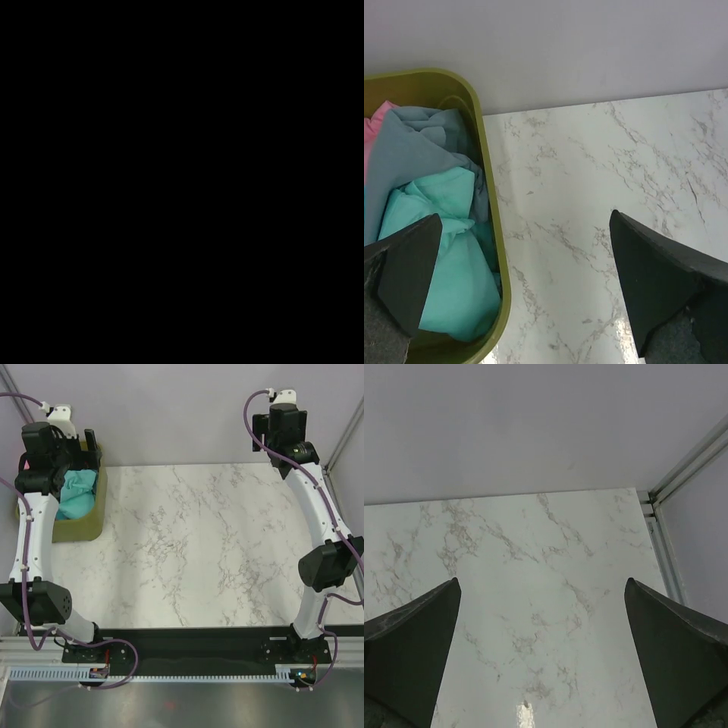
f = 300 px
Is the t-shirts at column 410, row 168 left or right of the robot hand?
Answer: left
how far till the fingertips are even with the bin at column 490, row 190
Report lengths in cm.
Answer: approx. 14.1 centimeters
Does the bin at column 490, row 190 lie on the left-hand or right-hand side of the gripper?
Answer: left
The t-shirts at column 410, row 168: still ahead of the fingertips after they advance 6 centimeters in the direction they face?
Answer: yes
